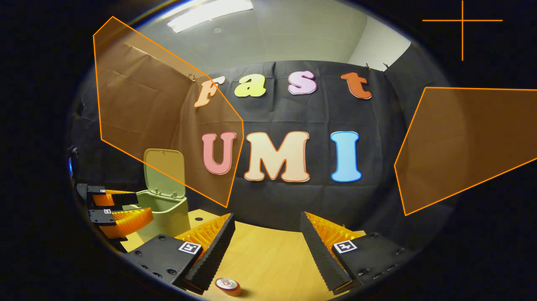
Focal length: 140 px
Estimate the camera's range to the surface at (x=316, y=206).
around 0.632 m

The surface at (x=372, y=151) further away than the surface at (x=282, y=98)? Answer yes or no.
no

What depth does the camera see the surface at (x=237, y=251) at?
around 0.466 m

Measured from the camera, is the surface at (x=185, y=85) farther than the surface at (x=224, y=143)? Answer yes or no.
yes

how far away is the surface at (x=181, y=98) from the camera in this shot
around 1.052 m

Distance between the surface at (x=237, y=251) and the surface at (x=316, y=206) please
around 0.448 m

